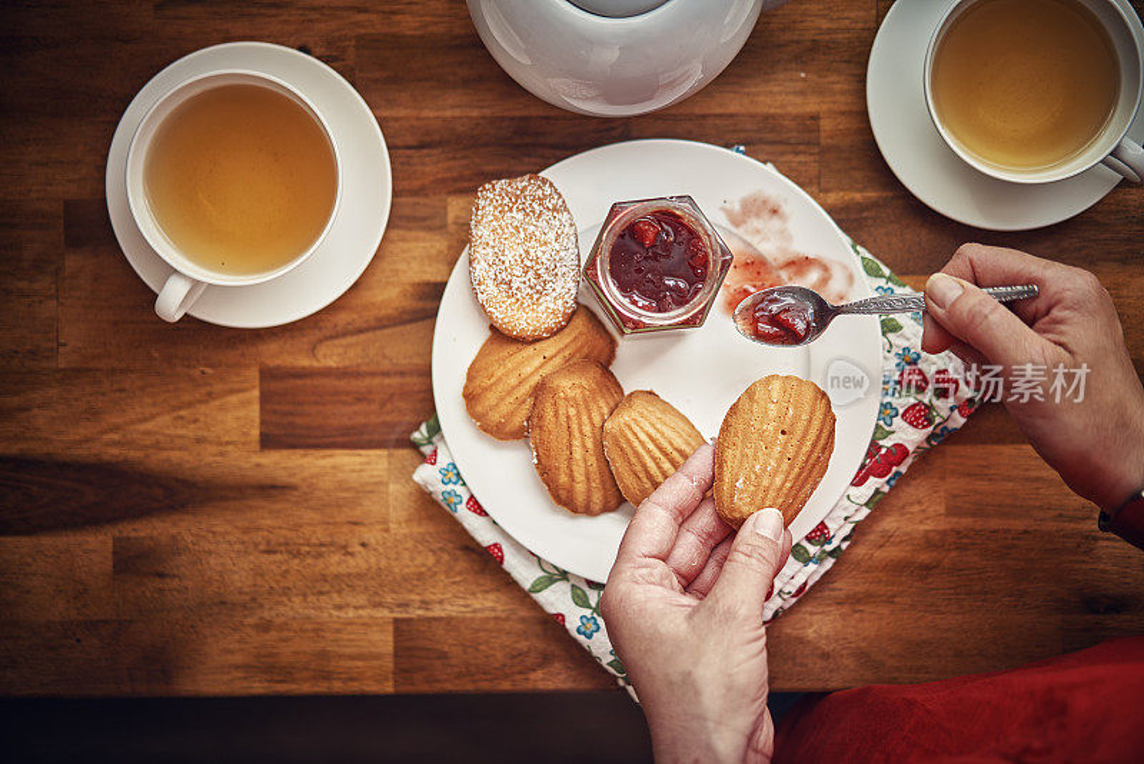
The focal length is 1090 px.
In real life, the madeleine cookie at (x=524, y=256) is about 74 millimetres long.
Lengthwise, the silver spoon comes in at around 139 millimetres.
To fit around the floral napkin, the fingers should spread 241 millimetres.
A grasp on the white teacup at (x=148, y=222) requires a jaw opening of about 92 millimetres.
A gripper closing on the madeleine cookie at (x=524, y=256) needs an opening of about 50 millimetres.
